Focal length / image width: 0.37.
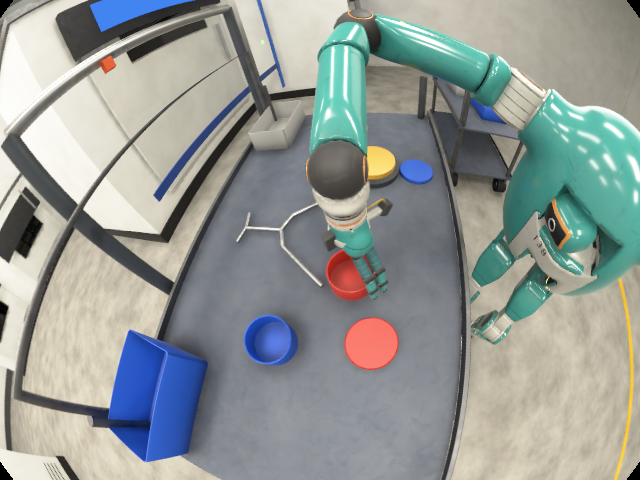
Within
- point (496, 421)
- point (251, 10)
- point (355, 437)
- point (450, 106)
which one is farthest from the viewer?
point (251, 10)

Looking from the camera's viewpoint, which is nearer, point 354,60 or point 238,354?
point 354,60

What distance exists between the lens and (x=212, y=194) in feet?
6.803

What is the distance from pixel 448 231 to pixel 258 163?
672 millimetres

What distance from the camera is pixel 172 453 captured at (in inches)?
10.83

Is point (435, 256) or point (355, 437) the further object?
point (435, 256)

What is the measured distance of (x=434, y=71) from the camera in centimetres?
29.6

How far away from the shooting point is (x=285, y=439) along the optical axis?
1.115 ft

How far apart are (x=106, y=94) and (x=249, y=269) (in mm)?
1773

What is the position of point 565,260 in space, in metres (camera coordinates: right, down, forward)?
(0.472, 0.039, 0.272)

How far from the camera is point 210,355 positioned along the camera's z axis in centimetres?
45.9

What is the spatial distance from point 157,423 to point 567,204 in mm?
837

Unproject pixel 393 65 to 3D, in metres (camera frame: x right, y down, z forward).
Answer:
(1.385, -3.288, 3.417)

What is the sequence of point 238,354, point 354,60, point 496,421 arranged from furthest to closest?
1. point 496,421
2. point 238,354
3. point 354,60

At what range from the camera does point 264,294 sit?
20.71 inches

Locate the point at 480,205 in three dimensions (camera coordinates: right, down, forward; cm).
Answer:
(122.4, -26.3, 148.7)

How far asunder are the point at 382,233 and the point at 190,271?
537 mm

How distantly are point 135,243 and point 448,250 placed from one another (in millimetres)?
2688

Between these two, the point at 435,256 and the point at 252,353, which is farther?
the point at 435,256

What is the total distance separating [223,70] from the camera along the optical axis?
2.107m

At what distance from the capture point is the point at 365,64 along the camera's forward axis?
0.978 feet

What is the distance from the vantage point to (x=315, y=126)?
0.852 feet

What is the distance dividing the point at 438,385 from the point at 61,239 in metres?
0.747
